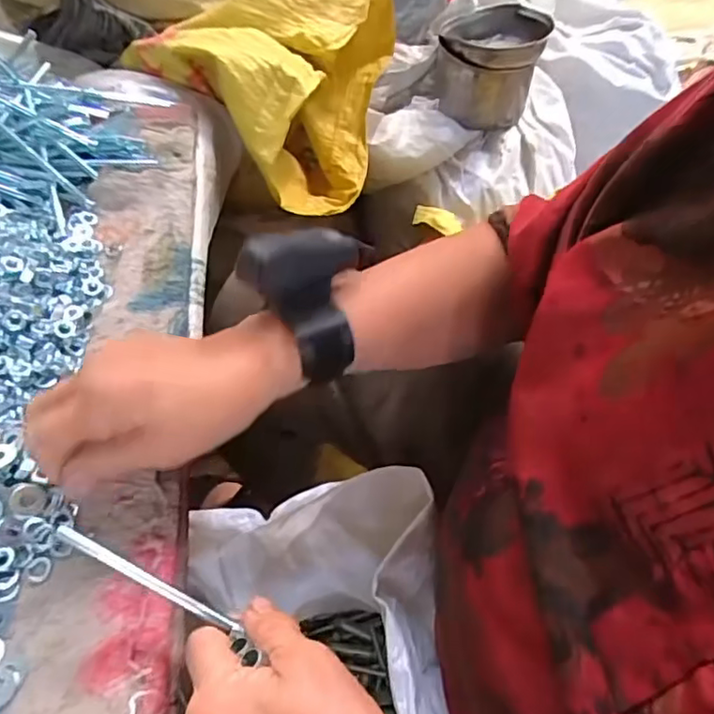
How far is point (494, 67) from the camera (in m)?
0.78
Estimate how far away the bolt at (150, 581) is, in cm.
29.9
